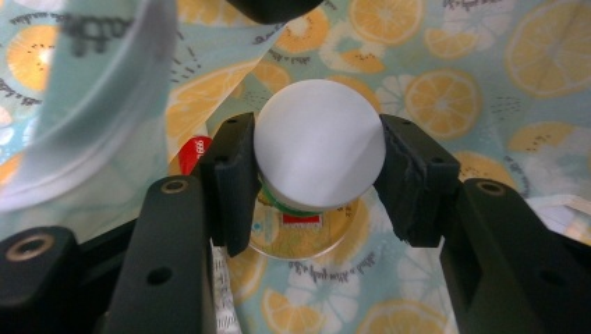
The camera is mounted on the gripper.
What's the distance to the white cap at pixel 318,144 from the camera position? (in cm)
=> About 8.3 centimetres.
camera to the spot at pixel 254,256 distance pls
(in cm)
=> I'd say 16.7 centimetres.
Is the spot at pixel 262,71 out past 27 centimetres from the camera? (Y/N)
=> N
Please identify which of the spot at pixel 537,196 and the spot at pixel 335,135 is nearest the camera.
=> The spot at pixel 335,135 sits closer.
